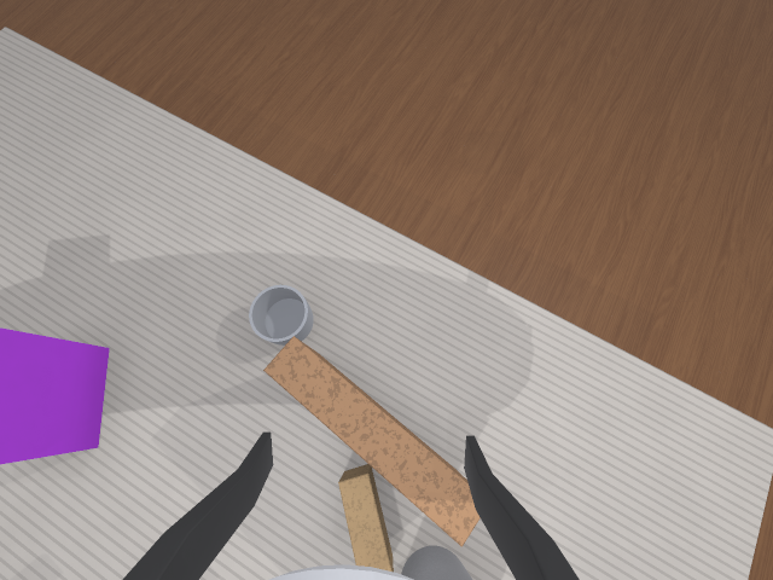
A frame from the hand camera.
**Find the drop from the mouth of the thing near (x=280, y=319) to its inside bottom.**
3.3 cm

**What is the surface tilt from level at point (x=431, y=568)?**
86°

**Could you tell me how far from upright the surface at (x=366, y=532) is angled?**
90°

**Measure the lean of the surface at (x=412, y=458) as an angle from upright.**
90°

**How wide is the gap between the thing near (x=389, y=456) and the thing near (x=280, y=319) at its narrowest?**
1.9 cm

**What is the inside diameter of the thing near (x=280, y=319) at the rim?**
4.8 cm

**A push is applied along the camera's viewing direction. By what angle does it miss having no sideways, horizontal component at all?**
17°

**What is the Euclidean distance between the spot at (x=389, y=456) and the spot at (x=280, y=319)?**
18.5 cm

